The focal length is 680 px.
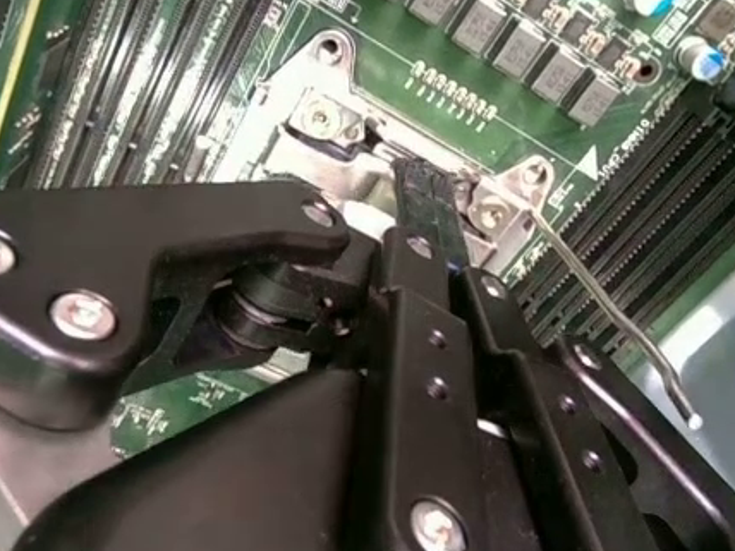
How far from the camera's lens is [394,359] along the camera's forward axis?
0.089 metres

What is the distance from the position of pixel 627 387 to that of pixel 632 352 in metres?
0.075

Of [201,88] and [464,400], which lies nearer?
[464,400]

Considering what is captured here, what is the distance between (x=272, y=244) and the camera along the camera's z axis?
0.105m

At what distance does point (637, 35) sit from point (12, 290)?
13.3 centimetres

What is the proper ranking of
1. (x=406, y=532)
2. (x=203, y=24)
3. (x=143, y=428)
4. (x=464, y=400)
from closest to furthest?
(x=406, y=532)
(x=464, y=400)
(x=203, y=24)
(x=143, y=428)

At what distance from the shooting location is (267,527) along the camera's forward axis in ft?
0.212

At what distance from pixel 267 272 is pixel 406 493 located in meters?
0.052

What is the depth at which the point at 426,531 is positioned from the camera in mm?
65

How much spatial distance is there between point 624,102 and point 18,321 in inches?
5.31

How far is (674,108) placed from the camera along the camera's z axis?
0.154 meters

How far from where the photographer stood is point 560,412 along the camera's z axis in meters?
0.096

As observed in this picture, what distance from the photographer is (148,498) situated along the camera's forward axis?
0.061 metres

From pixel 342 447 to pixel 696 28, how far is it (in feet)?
0.400

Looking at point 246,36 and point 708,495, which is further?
point 246,36

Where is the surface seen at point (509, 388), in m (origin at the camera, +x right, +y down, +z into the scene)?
(0.022, 0.017, 0.104)

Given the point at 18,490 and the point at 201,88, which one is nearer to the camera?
the point at 18,490

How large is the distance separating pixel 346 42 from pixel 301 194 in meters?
0.044

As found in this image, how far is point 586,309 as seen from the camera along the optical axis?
7.21 inches

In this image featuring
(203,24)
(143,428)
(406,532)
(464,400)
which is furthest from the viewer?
(143,428)

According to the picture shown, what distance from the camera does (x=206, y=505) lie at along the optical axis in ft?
0.207

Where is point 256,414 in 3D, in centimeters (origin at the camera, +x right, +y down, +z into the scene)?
(-1.3, 1.6, 7.7)

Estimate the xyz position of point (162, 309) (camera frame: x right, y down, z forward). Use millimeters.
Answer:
(-30, 5, 99)
